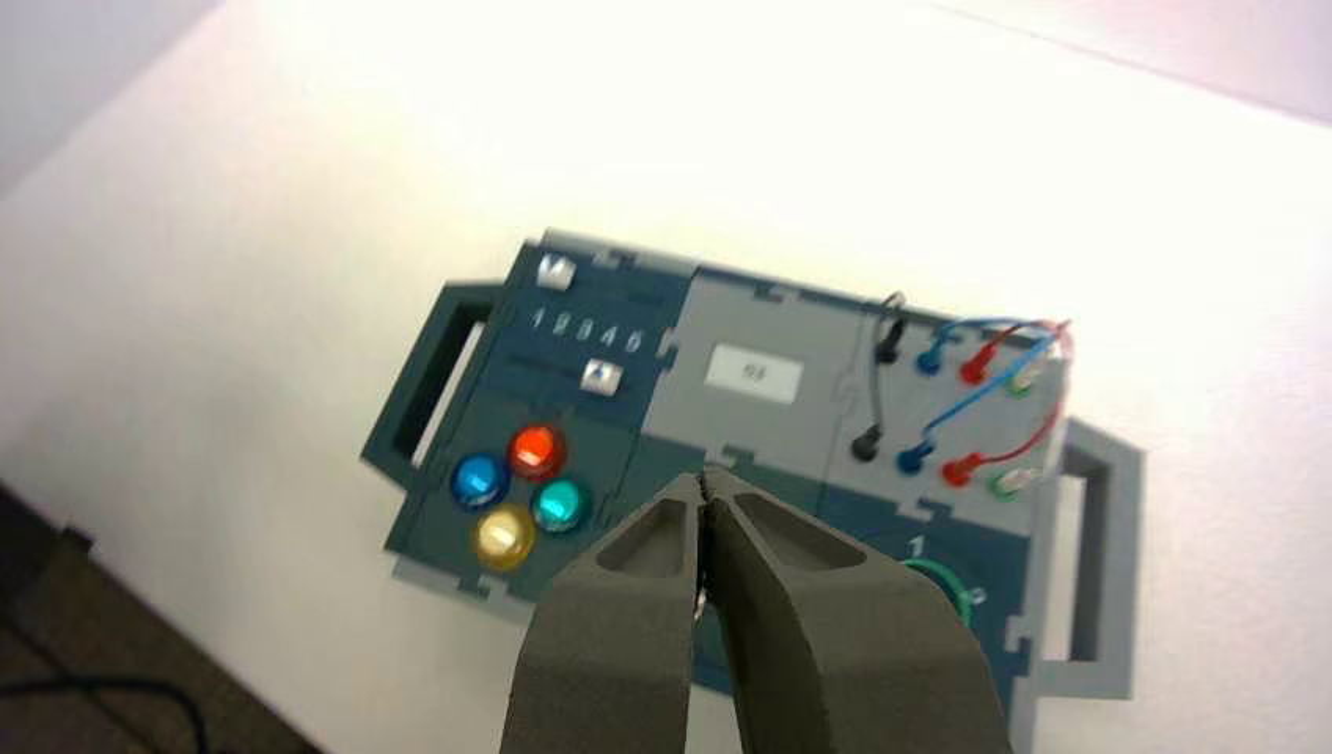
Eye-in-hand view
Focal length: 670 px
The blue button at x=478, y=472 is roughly three centimetres across.
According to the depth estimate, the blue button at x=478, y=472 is thirty-five centimetres from the camera.
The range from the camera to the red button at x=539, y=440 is thirty-five centimetres.
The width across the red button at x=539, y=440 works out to three centimetres.
